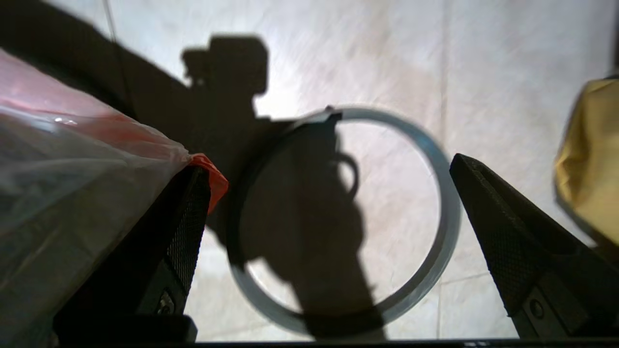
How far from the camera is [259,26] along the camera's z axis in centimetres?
27.2

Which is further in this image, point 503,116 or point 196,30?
point 503,116

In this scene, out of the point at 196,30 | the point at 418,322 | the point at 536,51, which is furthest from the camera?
the point at 418,322

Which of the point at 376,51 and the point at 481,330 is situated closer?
the point at 376,51

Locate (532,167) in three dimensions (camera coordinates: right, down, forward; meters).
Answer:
(0.270, -0.009, 0.374)

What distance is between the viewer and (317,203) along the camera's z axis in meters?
0.330

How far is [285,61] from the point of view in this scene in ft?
0.933

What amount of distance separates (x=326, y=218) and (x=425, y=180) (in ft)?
0.393

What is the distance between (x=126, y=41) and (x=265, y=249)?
22.8 cm

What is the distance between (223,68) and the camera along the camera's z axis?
10.85 inches

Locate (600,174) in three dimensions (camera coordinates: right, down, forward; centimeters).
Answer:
(32.0, 0.0, 33.9)

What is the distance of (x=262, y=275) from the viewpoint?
338mm

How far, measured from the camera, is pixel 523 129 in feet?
1.173

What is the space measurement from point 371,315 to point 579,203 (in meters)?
0.282

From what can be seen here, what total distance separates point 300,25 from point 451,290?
0.362 metres

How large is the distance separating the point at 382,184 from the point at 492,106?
15.0 cm

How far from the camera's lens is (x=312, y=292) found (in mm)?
357

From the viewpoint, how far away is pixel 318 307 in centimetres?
36.4

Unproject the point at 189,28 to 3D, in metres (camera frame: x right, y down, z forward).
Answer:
(-0.101, -0.123, 0.261)

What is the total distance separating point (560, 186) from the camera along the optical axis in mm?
382

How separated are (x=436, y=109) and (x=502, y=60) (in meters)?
0.089

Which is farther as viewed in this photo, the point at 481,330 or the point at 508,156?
the point at 481,330

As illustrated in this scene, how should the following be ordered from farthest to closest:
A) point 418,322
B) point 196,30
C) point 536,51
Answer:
1. point 418,322
2. point 536,51
3. point 196,30
